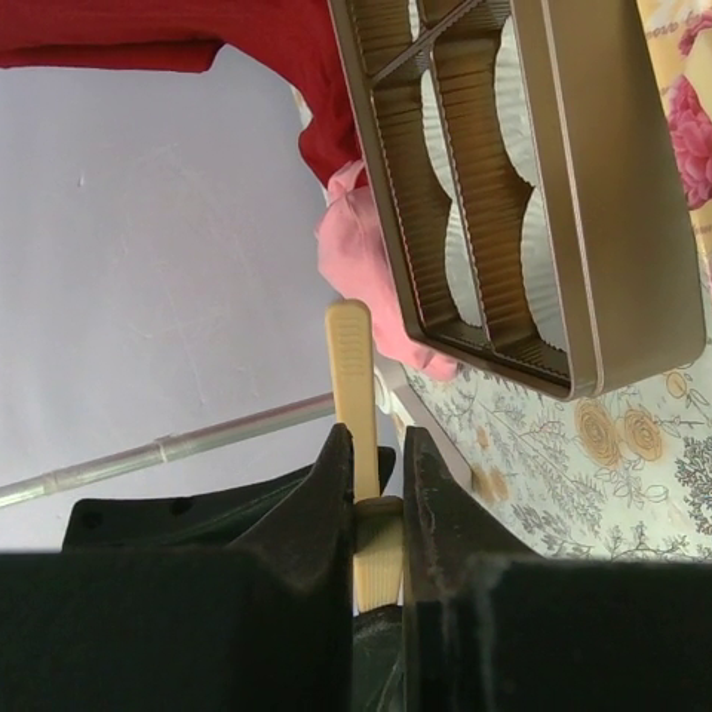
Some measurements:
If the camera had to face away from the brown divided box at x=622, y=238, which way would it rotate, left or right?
left
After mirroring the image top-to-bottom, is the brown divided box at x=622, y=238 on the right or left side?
right
